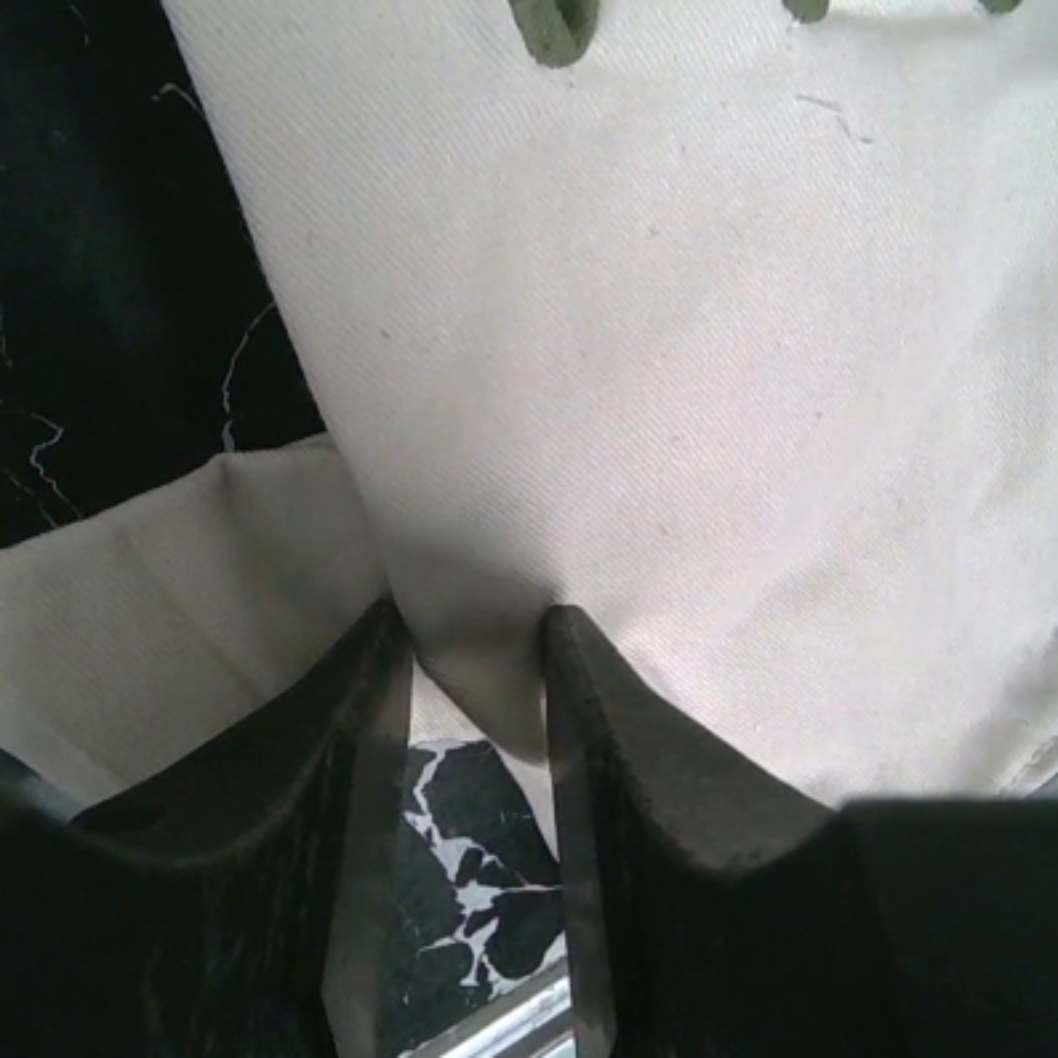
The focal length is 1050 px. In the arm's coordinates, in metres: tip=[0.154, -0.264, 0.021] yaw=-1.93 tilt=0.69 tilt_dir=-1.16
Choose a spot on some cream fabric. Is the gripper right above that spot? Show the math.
Cream fabric: at (694, 331)
Going straight down, the gripper lands at: (475, 625)
Offset right in the picture ~ 0.027 m
Offset up in the picture ~ 0.041 m
Picture right, in the arm's axes = (cos(yaw), sin(yaw)) = (cos(-1.93), sin(-1.93)) = (-0.352, -0.936)
Picture up, in the arm's axes = (-sin(yaw), cos(yaw)) = (0.936, -0.352)
Move = offset right * picture right + offset up * picture up = 0.027 * (-0.352, -0.936) + 0.041 * (0.936, -0.352) = (0.029, -0.040) m
Goal = tip + move = (0.154, -0.264) + (0.029, -0.040) = (0.183, -0.304) m
Length of the move = sqrt(0.029**2 + (-0.040)**2) = 0.049 m
Lined up (within 0.02 m)? 0.049 >= 0.02, so no
